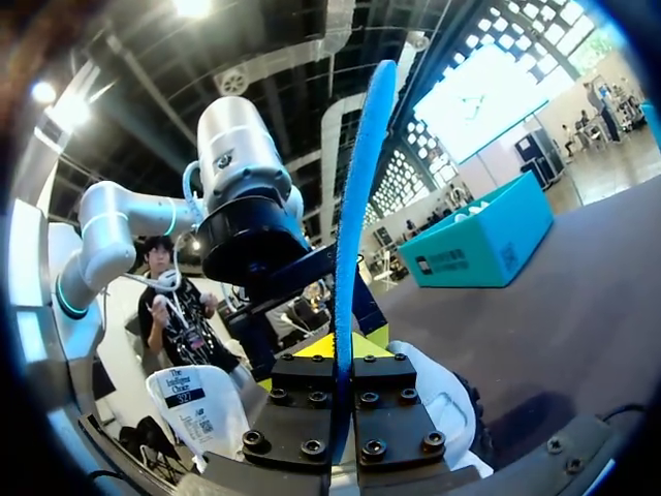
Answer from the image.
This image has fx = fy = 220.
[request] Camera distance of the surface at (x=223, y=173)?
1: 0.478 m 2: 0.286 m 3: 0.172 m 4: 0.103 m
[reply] 3
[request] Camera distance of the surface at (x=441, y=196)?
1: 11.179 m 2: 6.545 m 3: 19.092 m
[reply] 2
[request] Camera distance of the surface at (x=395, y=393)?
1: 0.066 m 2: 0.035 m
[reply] 1
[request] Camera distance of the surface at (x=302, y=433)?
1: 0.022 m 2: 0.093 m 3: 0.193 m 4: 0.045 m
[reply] 4
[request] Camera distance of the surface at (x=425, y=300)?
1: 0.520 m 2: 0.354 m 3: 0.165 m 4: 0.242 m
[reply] 1
